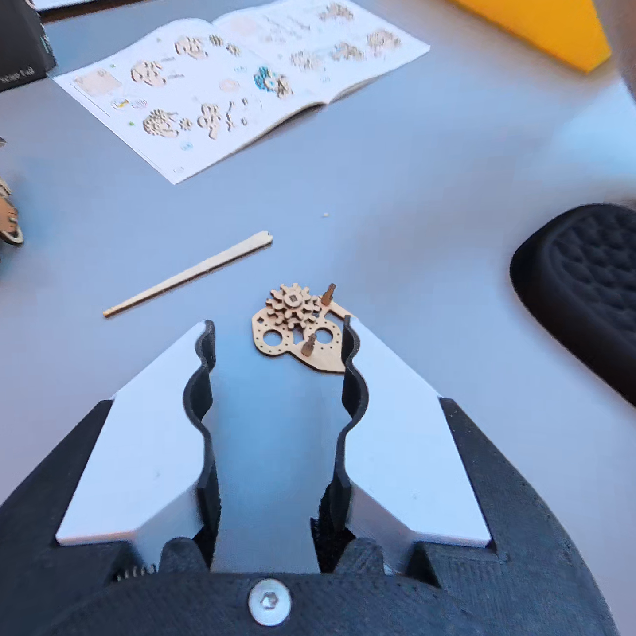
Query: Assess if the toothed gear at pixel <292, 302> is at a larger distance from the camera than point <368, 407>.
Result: Yep.
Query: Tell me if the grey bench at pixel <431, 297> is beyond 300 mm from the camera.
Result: Nope.
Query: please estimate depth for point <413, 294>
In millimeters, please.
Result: Approx. 223 mm.
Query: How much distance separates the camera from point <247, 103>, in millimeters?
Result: Approx. 282 mm.
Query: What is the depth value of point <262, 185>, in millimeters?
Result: Approx. 247 mm.
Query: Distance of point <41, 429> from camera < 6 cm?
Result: Nope.
